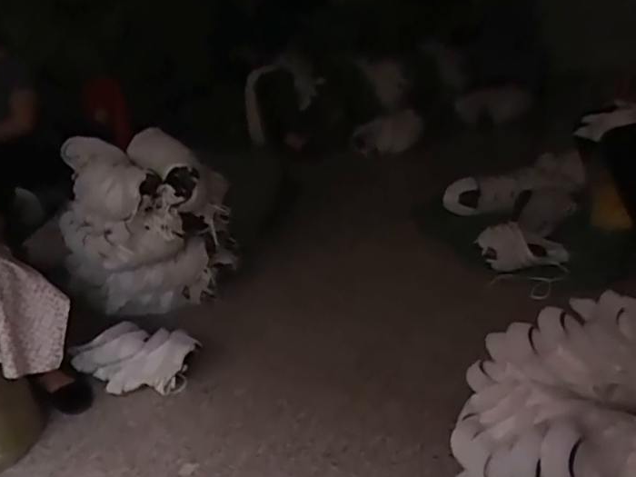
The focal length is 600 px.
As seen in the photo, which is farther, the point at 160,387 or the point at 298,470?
the point at 160,387

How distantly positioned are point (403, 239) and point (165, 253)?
699 mm

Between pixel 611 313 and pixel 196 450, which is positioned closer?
pixel 611 313

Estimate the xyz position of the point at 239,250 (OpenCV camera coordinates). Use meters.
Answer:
(-0.254, 0.038, 1.933)

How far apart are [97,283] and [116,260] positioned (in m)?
0.16

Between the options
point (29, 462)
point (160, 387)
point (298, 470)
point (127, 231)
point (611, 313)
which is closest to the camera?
point (611, 313)

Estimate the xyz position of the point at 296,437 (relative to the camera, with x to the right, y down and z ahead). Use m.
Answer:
(-0.045, 0.417, 1.245)

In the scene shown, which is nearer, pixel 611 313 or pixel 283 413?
pixel 611 313

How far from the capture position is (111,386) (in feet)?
4.83

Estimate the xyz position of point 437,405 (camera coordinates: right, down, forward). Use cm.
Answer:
(25.2, 35.2, 124.8)

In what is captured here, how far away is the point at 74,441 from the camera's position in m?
1.32

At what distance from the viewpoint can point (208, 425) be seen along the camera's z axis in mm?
1308

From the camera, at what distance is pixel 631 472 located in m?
0.74

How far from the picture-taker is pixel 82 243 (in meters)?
1.69

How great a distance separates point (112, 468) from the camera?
1.24 m

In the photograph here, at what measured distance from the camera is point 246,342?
1852 mm

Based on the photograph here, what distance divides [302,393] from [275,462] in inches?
8.08

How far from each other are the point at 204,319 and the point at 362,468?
83.7 centimetres

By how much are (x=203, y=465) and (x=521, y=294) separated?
2.950ft

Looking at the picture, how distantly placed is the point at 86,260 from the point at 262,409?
72.9cm

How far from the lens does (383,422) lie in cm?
129.0

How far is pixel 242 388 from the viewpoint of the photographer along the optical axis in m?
1.39

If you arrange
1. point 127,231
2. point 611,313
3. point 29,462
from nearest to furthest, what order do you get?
point 611,313 < point 29,462 < point 127,231
